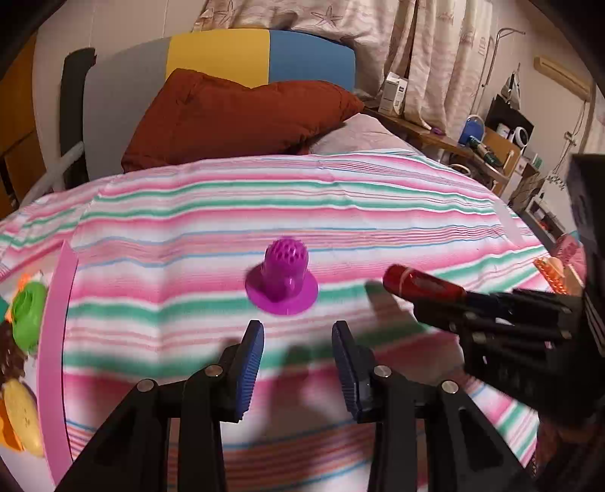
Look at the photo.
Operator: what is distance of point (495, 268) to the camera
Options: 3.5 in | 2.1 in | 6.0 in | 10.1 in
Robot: 10.1 in
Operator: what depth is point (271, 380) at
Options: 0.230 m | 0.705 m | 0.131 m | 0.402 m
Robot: 0.131 m
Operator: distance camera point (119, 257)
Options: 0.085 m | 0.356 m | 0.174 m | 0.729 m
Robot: 0.174 m
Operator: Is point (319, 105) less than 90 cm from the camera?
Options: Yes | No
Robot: Yes
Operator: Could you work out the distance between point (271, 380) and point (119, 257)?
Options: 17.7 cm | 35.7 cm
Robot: 17.7 cm
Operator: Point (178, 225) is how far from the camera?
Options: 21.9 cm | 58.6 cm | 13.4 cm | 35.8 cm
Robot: 21.9 cm
